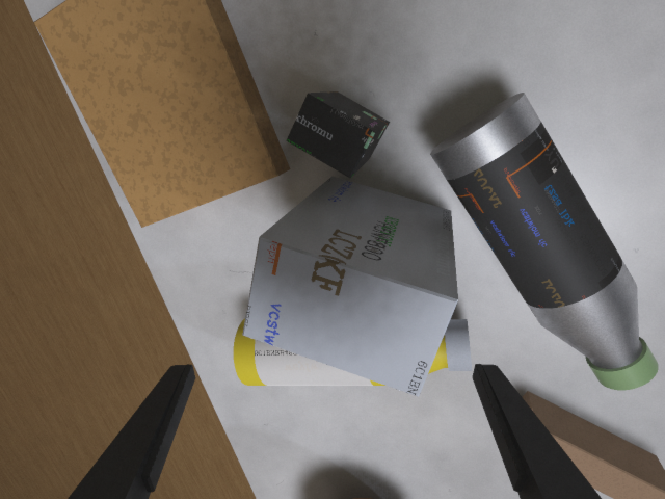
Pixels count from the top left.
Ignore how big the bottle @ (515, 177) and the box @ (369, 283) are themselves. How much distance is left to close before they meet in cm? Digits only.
0.9
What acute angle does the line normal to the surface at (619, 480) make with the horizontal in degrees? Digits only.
90
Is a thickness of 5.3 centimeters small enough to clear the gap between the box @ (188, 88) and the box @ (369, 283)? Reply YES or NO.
NO
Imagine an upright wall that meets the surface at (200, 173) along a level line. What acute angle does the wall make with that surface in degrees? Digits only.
90
